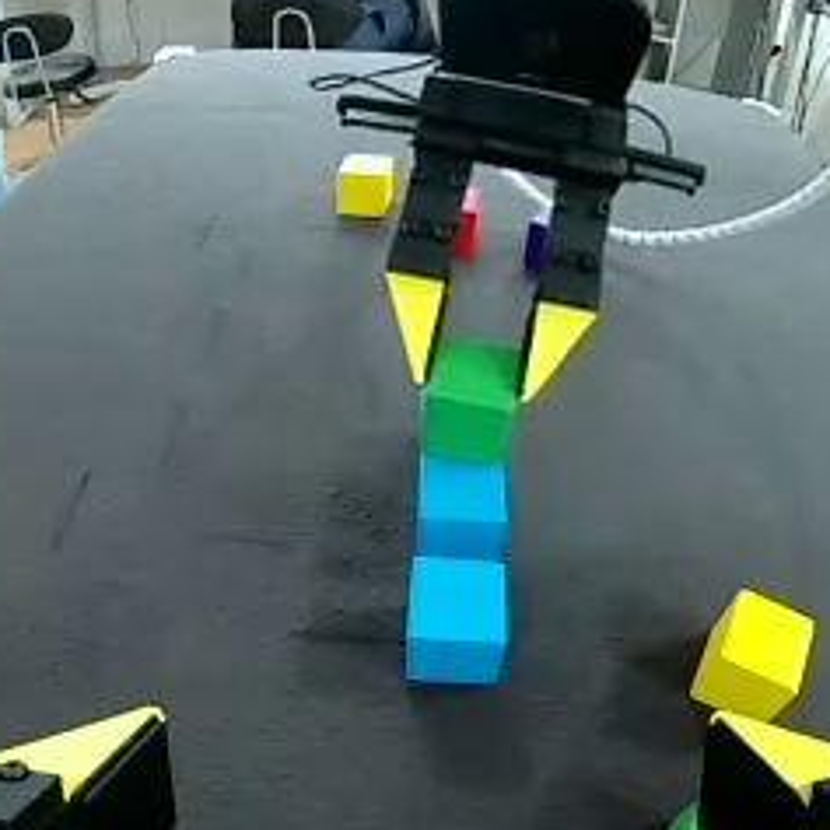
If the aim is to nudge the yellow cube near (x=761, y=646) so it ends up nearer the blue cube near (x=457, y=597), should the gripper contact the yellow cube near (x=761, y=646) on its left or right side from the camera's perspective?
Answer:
right
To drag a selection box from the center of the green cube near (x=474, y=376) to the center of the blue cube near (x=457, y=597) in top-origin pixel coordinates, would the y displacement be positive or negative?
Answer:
positive
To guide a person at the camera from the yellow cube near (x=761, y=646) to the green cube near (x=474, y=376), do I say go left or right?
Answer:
left
